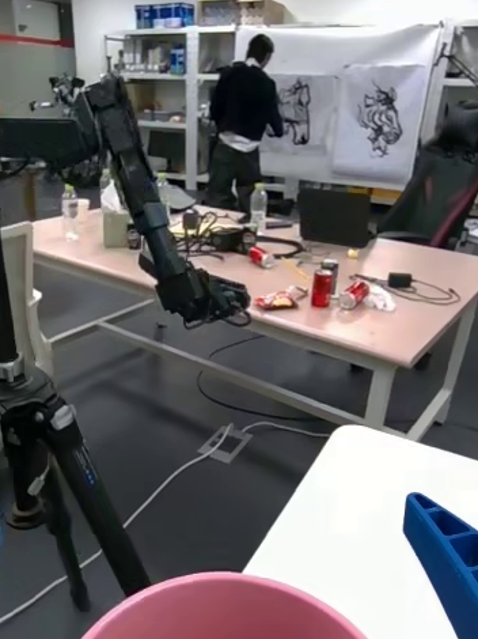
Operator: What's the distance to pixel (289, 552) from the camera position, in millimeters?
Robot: Maybe 585 millimeters.
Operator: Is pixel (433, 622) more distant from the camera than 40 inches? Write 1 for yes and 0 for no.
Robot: 0
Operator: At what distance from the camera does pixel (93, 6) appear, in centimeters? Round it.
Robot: Roughly 744 centimeters.
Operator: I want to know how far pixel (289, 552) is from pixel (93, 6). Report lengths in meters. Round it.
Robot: Around 8.46 meters.
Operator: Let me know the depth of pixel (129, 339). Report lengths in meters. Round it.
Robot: The camera is 2.66 meters from pixel (129, 339).
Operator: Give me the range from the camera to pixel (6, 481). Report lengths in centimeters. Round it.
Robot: About 185 centimeters.
